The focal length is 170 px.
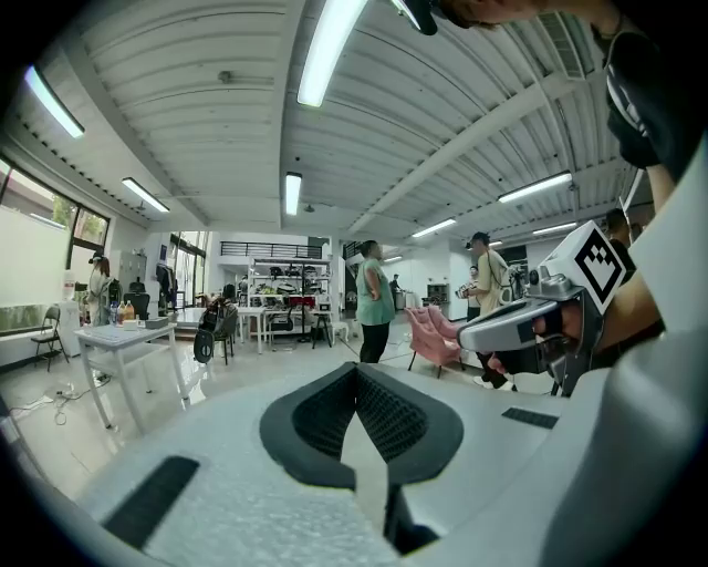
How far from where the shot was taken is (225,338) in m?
2.01

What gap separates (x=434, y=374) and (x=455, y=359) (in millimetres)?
368

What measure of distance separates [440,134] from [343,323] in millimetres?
3590

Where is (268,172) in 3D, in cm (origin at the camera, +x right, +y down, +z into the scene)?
(-128.9, -165.0, 213.5)

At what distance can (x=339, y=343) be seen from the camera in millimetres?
3413

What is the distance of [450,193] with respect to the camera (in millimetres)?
2701

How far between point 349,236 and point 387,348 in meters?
3.24

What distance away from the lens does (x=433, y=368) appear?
2131 millimetres

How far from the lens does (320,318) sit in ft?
10.23

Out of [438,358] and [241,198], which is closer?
[438,358]

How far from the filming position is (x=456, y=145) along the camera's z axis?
1.46 metres

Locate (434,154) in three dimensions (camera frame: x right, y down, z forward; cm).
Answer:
(106.8, -165.1, 176.2)

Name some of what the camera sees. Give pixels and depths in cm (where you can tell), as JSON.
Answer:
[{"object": "white table", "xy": [118, 337]}, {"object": "pink chair", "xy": [433, 336], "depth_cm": 178.4}]

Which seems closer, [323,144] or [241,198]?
[323,144]

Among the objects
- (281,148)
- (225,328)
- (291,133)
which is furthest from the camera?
(225,328)

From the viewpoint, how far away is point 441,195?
2803mm

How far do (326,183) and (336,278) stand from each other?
248.8 centimetres

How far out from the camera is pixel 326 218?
401.3 cm
